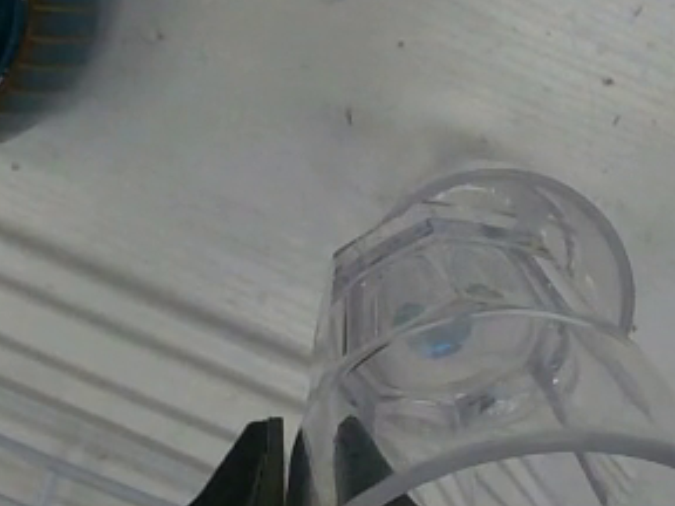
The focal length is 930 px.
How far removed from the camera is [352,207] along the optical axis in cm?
27.4

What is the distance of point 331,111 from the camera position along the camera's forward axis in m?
0.267

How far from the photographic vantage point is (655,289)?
0.913ft

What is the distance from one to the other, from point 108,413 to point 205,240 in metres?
0.067

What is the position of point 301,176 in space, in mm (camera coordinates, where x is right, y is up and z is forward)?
(-11, 22, 272)

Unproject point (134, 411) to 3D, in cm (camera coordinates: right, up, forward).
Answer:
(-6.5, -5.1, 29.4)

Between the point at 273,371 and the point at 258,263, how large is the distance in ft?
0.116

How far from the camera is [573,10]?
0.845 feet

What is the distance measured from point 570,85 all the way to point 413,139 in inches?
1.82

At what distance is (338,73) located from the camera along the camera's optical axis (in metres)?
0.264

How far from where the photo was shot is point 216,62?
264 mm

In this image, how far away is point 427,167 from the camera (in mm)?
270

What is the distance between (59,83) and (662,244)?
7.26 inches

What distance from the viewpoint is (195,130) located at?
0.269m

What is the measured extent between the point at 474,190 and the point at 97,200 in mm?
112

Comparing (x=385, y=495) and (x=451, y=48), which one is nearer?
(x=385, y=495)

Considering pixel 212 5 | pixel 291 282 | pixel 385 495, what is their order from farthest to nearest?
pixel 291 282, pixel 212 5, pixel 385 495

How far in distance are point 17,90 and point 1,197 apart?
2.87 inches

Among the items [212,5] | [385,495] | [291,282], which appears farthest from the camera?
[291,282]

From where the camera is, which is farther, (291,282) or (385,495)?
(291,282)

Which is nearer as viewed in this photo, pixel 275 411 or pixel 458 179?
pixel 458 179

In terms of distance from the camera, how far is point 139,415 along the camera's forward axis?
294 millimetres

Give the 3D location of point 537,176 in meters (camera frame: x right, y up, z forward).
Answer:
(0.058, 0.022, 0.270)
